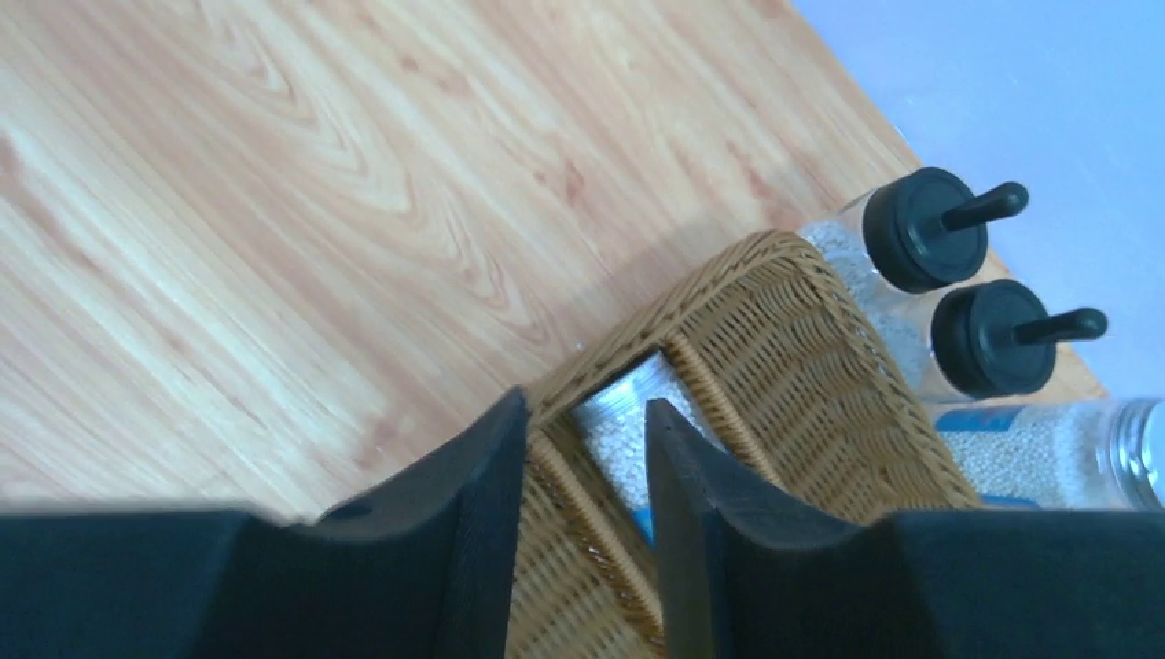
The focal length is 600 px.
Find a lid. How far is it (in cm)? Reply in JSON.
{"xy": [923, 216], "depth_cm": 29.5}
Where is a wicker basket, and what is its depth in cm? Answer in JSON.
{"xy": [759, 328], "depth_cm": 36.9}
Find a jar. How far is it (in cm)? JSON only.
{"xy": [1057, 456], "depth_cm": 29.3}
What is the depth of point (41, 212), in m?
0.27
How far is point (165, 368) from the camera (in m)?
0.27
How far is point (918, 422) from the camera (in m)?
0.33
